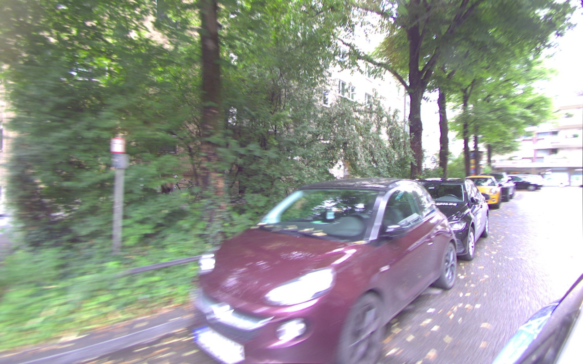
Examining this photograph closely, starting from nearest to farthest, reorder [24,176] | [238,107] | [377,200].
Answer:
[377,200] → [24,176] → [238,107]

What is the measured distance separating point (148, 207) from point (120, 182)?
896 mm

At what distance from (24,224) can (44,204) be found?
432 mm

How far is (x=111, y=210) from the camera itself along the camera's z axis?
497 centimetres

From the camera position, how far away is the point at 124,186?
4.54 meters

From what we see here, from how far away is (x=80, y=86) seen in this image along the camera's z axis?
15.6 feet

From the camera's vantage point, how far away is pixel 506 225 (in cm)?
869

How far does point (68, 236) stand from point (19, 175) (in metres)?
1.12

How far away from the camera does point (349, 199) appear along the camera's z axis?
430cm

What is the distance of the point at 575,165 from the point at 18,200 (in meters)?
59.9

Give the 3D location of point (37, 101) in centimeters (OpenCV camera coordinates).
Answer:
(-420, -124, 506)

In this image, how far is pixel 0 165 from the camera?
445cm

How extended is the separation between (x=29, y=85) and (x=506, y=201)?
19.4m

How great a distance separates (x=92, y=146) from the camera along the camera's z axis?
180 inches

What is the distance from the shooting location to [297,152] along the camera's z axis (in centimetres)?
778

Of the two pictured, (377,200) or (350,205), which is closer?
(377,200)

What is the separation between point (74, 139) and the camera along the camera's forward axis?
4561 mm

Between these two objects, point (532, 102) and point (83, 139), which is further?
point (532, 102)

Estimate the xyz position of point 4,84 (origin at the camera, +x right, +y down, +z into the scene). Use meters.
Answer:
(-5.12, -1.64, 5.45)

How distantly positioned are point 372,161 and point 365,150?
0.62 metres

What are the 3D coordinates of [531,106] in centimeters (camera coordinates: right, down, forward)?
(2457, -695, 3033)

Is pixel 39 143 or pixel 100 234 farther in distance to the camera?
pixel 100 234

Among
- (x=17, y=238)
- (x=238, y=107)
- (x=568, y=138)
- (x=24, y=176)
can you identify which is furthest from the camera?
(x=568, y=138)
